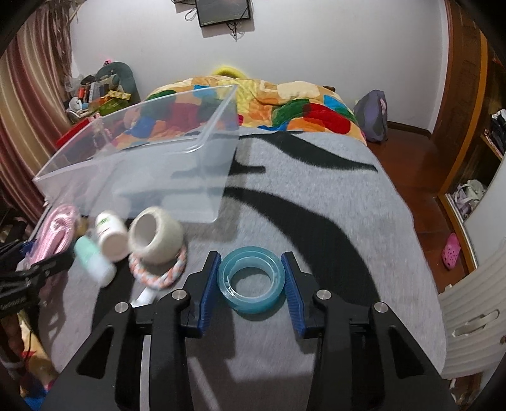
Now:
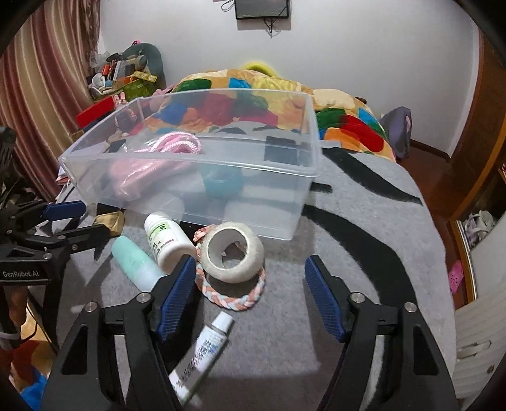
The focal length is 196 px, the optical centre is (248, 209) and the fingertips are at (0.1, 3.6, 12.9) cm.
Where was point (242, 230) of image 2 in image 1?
[156, 213]
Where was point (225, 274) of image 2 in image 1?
[141, 253]
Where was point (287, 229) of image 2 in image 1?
[210, 211]
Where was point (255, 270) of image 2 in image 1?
[170, 248]
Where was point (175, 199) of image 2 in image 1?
[123, 200]
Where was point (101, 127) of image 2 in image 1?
[71, 147]
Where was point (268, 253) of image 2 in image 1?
[193, 236]
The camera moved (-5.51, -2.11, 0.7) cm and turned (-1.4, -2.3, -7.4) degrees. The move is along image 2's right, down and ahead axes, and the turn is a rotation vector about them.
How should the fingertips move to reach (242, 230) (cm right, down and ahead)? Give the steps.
Match in image 1: (156, 213)
Lens distortion: too large to triangulate
Depth by eye ≈ 12.0 cm
Right of the camera = (x − centre x) × depth ÷ focal length = (242 − 248) × 12.0 ÷ 196 = -0.4 cm
Down from the camera = (y − centre y) × depth ÷ focal length = (230 − 209) × 12.0 ÷ 196 = 1.3 cm
Offset = (right, down, depth) − fingertips = (-0.4, 1.3, 12.0) − (0.1, 3.6, 12.9) = (-0.5, -2.3, -0.9) cm
Is that point where the fingertips would close? no
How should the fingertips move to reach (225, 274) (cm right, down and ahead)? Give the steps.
Match in image 1: (141, 253)
Lens distortion: too large to triangulate
Depth by eye ≈ 11.1 cm
Right of the camera ≈ -1.4 cm
Down from the camera ≈ 3.8 cm
Offset = (right, down, depth) − fingertips = (-1.4, 3.8, 11.1) − (0.1, 3.6, 12.9) = (-1.5, 0.2, -1.8) cm
Is that point where the fingertips would close? yes
